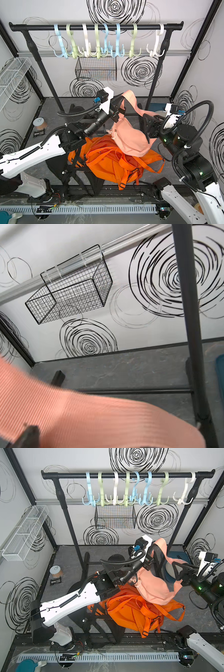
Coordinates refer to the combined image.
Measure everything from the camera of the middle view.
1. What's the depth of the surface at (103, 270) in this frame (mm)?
604 mm
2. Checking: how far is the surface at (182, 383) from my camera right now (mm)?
589 mm
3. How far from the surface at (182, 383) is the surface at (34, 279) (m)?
0.65 m
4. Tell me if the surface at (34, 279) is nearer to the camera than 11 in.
No
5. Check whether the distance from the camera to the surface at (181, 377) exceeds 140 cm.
No
